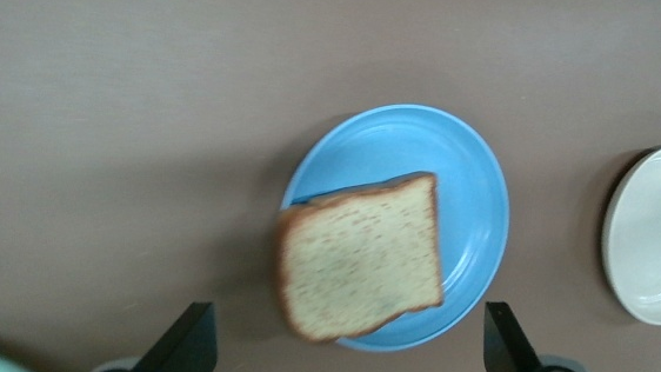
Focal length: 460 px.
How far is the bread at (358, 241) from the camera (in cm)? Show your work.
Physical size ~ 10.8 cm
Opposite edges: (346, 190), (378, 328)
Size in the image = sqrt((378 - 346)**2 + (328 - 190)**2) = 142 px
Distance from the camera = focal length * physical size / size in the image = 460 * 10.8 / 142 = 35.0 cm
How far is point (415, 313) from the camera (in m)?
0.39
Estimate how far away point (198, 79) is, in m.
0.32
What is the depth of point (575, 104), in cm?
45.7
